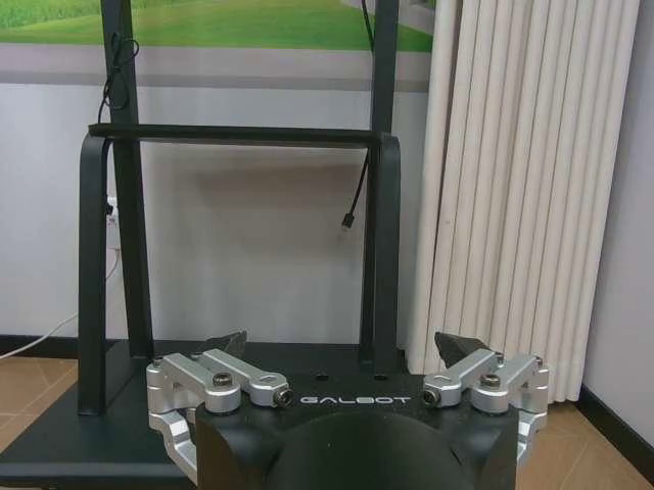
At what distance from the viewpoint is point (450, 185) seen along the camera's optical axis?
80.4 centimetres

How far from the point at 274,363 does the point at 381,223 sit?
1.382 feet

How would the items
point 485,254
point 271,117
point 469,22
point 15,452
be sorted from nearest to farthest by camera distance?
point 15,452, point 469,22, point 485,254, point 271,117

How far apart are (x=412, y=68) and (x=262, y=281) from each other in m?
0.613

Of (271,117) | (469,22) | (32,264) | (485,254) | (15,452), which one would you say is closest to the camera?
(15,452)

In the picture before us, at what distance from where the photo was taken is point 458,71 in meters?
0.760

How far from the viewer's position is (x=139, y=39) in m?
0.894

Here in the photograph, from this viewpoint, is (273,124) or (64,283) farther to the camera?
(64,283)

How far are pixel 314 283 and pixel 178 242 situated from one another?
0.354 meters

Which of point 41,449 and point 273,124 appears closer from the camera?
point 41,449

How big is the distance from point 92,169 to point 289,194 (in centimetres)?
42.1

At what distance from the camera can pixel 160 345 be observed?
0.980 meters

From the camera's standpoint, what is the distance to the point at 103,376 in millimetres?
721

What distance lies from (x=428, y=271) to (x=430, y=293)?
0.050 metres

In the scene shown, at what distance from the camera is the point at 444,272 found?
2.750 feet

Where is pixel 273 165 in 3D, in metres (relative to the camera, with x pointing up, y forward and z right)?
(0.195, 0.950, -0.116)

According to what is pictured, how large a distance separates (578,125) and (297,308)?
73.1 cm

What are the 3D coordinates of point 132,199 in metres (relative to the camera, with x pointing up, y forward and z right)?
(0.101, 0.831, -0.395)

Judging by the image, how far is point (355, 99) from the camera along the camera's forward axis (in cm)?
91.5

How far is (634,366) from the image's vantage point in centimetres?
76.7

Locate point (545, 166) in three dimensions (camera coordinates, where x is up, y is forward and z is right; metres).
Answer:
(0.161, 0.789, 0.441)

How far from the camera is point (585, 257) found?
0.823 metres

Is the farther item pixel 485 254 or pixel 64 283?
pixel 64 283
